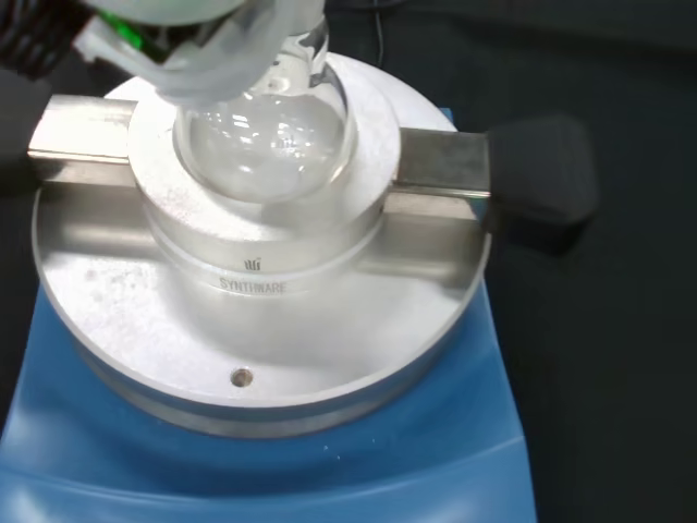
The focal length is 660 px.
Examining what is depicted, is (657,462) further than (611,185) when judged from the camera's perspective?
No

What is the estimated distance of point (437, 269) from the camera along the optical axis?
20.6cm

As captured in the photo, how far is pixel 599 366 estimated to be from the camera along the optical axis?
0.30 metres

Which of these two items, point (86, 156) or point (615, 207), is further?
point (615, 207)

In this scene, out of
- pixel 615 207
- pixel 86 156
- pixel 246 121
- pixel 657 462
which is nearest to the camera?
pixel 246 121

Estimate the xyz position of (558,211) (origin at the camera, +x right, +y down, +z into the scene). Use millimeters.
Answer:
(58, -14, 186)

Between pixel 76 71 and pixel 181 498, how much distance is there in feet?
0.87

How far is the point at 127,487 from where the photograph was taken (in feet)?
0.65

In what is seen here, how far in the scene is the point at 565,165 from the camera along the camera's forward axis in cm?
19.4

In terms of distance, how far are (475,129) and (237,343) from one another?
226 mm

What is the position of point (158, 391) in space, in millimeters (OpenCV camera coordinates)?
(-52, 35, 180)

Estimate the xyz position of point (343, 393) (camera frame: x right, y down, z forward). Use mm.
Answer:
(-2, 37, 185)

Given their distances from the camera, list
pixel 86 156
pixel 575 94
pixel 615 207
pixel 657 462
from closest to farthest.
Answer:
pixel 86 156 < pixel 657 462 < pixel 615 207 < pixel 575 94

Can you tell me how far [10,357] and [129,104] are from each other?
13.1cm

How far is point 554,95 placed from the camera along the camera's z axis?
1.270 ft

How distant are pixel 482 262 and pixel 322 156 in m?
0.06

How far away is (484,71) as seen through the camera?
1.287 feet

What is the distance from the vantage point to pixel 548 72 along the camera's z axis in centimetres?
39.7

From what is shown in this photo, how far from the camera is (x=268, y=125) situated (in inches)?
6.70

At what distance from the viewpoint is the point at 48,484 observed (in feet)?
0.65

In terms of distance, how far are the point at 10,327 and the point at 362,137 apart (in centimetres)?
18.0

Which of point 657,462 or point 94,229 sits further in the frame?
point 657,462

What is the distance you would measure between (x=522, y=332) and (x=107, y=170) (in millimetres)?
191
